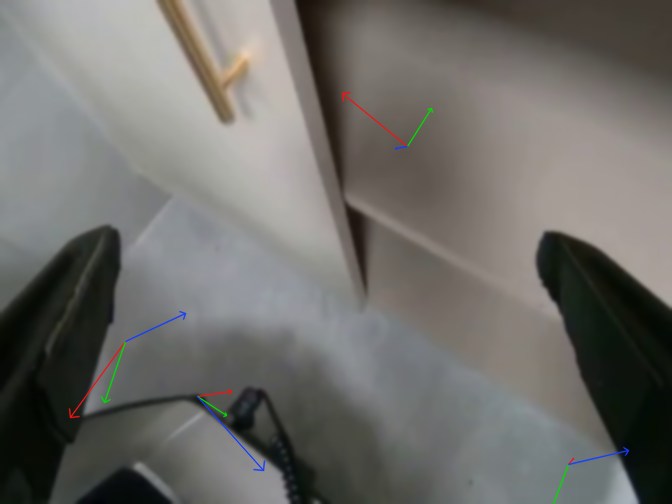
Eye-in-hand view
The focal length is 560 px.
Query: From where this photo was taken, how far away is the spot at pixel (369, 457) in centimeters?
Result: 78.7 cm.
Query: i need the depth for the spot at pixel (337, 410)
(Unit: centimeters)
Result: 81.3 cm.
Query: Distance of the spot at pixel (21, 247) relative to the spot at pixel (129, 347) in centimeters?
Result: 24.0 cm.
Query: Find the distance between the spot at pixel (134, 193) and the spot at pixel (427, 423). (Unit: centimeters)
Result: 58.0 cm.
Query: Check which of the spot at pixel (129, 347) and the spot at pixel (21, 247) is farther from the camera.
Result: The spot at pixel (129, 347).
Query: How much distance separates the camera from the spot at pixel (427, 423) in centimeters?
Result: 78.5 cm.
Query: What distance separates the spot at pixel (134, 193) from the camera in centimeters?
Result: 89.1 cm.
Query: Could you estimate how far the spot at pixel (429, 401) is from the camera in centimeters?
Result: 79.5 cm.
